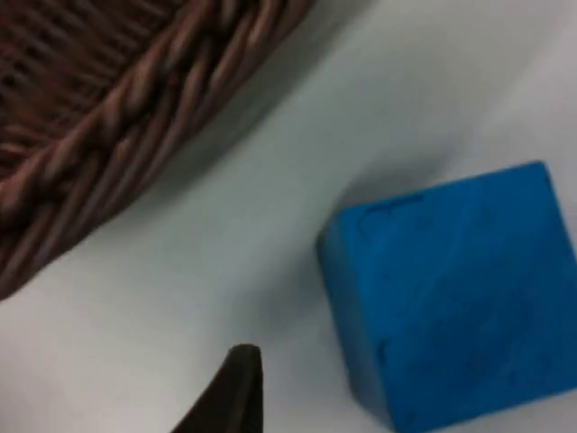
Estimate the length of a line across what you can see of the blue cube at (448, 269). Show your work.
True size ~ 4.9 cm
Edge pixels: (428, 188), (486, 413)
Size in pixels = sqrt((486 - 428)**2 + (413 - 188)**2) = 232 px
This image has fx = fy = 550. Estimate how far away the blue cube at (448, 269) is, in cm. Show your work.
Depth = focal length * true size / size in pixels = 550 * 4.9 / 232 = 11.6 cm
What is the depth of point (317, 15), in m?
0.18
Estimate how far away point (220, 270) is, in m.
0.17
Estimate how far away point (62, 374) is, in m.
0.16
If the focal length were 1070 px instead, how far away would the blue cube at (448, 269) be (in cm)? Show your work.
Depth = focal length * true size / size in pixels = 1070 * 4.9 / 232 = 22.6 cm
